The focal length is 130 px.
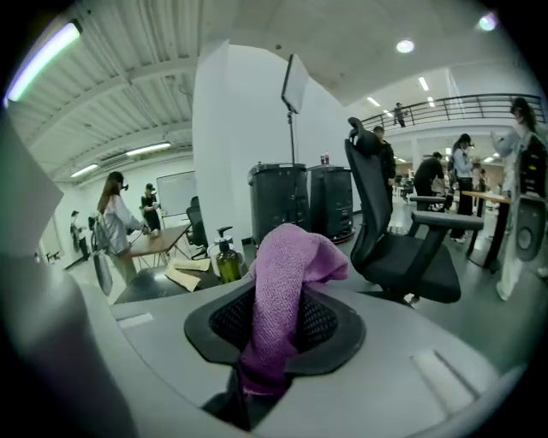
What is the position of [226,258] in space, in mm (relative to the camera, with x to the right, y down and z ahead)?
(-126, 113, 311)

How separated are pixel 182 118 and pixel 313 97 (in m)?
2.664

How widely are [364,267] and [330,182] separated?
1193mm

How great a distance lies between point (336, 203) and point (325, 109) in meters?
1.929

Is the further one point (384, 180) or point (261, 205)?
point (261, 205)

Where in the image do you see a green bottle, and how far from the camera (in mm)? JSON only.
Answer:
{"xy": [227, 261], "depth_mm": 311}

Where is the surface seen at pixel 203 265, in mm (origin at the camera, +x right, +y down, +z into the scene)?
(-267, 188, 425)

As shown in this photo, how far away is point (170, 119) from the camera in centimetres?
186.3

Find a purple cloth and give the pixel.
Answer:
(282, 283)

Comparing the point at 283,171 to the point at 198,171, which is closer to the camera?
the point at 198,171

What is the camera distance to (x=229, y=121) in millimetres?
772

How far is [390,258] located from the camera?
47.0 centimetres

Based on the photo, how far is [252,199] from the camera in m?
1.231

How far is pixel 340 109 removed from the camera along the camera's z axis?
2177mm

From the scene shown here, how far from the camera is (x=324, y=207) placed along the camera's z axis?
152.8 cm

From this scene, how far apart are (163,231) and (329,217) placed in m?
2.229

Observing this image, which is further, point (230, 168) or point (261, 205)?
point (261, 205)

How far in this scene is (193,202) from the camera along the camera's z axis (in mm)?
1771

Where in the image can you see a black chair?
(403, 249)

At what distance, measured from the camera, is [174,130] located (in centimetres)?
210.6
